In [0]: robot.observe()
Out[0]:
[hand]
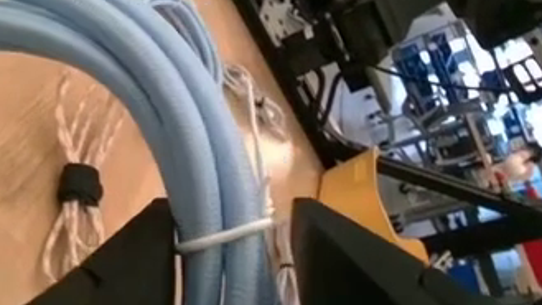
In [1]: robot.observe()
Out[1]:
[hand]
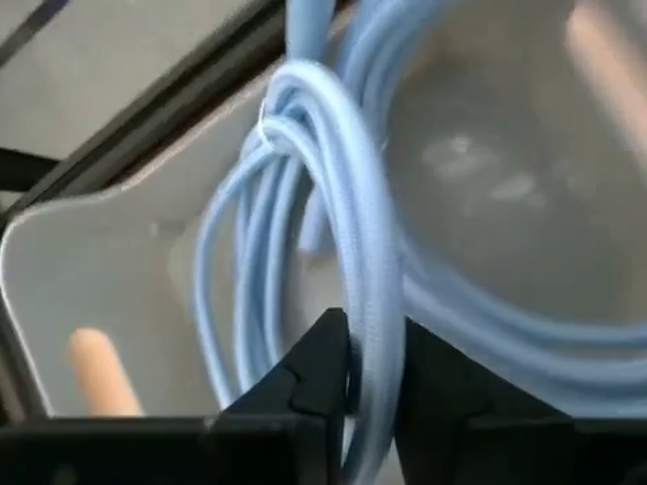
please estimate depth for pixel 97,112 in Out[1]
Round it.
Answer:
1.34 m
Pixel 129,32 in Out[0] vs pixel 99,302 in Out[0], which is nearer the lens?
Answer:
Pixel 99,302 in Out[0]
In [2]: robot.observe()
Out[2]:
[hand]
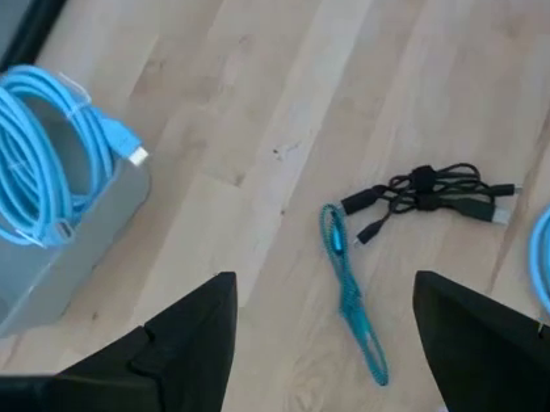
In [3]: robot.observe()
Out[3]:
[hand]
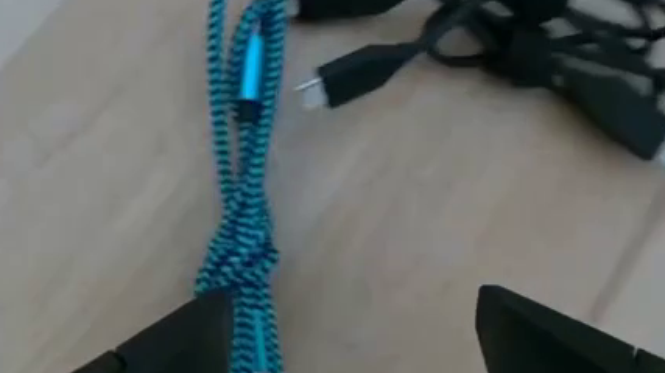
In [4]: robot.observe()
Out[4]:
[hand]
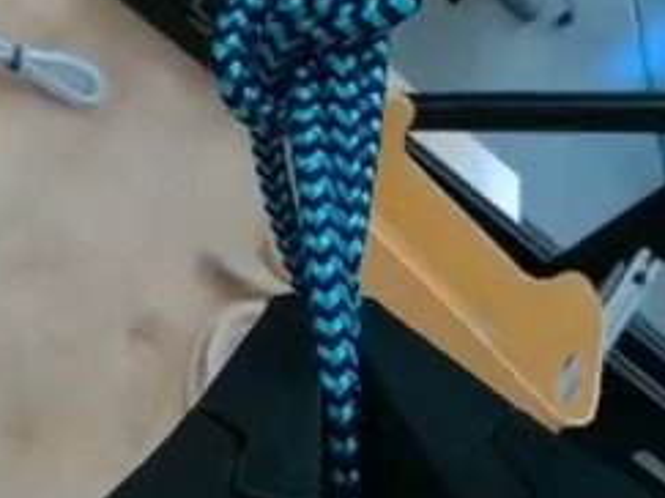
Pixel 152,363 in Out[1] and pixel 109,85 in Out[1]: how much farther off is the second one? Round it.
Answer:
1.14 m
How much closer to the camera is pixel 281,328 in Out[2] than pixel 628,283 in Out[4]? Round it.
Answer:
0.24 m
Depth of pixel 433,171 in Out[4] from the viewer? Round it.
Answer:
0.69 m
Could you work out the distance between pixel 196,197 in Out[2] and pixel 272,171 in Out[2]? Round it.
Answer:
0.08 m
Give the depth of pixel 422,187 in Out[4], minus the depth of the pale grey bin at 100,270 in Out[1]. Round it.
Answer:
0.41 m
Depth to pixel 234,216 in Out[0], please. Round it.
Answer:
0.10 m
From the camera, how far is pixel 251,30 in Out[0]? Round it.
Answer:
0.68 m
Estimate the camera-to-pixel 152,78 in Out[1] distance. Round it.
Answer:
1.27 m
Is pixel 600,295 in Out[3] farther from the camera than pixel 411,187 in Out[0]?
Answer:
Nope
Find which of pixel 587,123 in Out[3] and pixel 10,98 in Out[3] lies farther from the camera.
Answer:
Pixel 587,123 in Out[3]
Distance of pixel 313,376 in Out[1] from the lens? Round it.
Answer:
0.07 m
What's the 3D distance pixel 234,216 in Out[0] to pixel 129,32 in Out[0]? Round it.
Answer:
0.04 m
